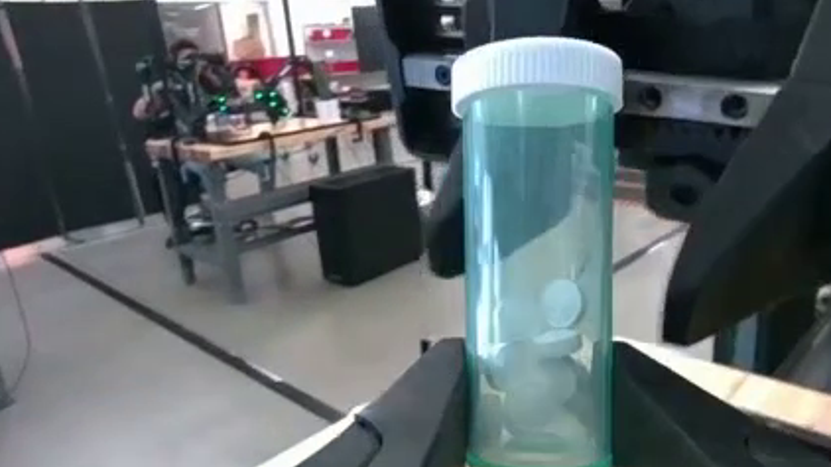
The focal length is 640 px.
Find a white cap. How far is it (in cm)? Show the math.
Location: (568, 62)
Endpoints: (451, 77), (620, 73)
Size in pixels = √((620 − 451)² + (77 − 73)²) = 169 px
Real size ≈ 2.7 cm
Depth = focal length × real size ÷ size in pixels = 640 × 2.7 ÷ 169 = 10.2 cm
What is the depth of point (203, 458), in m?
2.146
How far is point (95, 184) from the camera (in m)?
4.497
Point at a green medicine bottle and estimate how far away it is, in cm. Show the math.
Location: (536, 85)
Endpoints: (465, 261), (609, 261)
Size in pixels = 609 − 465 = 144 px
Real size ≈ 2.2 cm
Depth = focal length × real size ÷ size in pixels = 640 × 2.2 ÷ 144 = 9.8 cm
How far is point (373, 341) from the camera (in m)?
2.895
